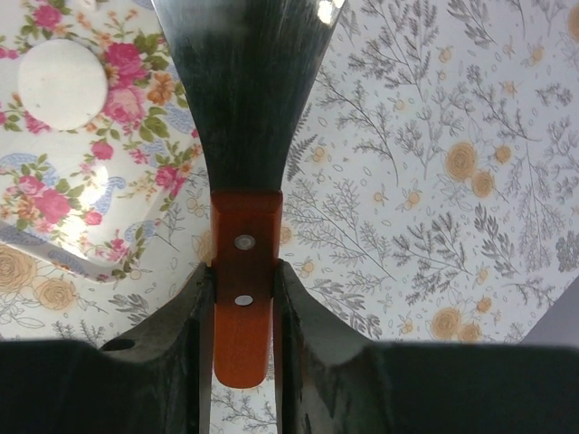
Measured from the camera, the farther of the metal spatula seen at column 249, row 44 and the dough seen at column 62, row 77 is the dough.
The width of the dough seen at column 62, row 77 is 6.0 centimeters.
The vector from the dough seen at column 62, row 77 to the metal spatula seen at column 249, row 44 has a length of 23.9 centimeters.
